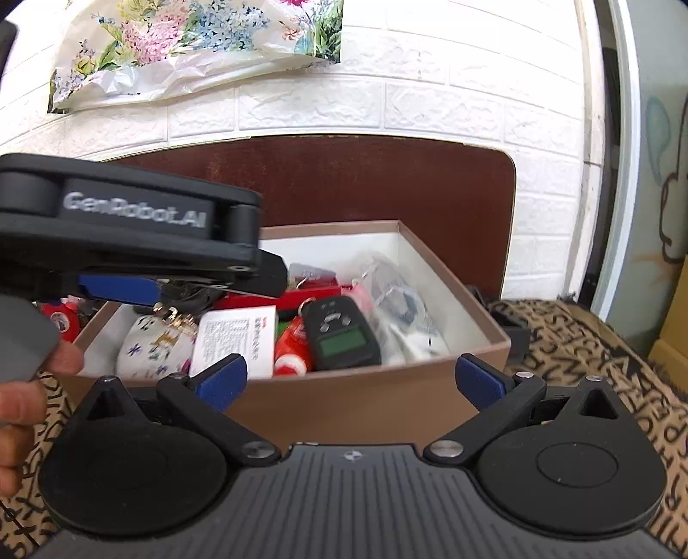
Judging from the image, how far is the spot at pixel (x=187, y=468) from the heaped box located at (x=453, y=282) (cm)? 24.1
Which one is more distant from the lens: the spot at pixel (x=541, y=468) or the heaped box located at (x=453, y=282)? heaped box located at (x=453, y=282)
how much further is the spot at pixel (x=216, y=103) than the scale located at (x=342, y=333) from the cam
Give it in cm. 11.7
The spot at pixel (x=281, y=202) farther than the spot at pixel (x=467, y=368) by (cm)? 27.2
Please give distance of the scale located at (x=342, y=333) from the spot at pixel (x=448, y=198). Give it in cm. 26.5
